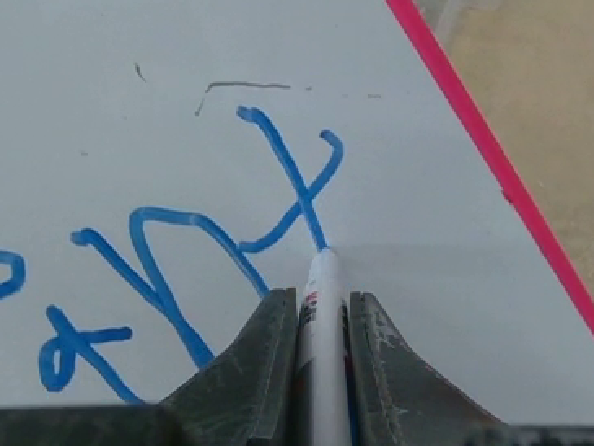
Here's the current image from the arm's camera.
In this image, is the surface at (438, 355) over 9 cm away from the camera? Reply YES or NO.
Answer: YES
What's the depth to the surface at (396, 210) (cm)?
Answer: ~17.9 cm
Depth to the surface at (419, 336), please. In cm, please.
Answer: ~19.6 cm
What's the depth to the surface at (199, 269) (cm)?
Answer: ~17.4 cm
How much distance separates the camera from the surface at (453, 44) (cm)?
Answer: ~33.5 cm
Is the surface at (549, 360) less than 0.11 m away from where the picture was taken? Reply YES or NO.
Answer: NO
